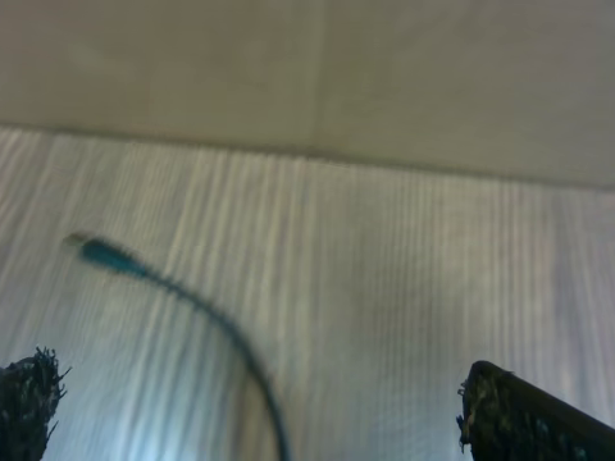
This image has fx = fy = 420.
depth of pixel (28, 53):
18.8 centimeters
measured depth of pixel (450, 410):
20.2 centimeters
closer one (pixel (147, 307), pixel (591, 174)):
pixel (147, 307)
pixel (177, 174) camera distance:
24.1 centimeters
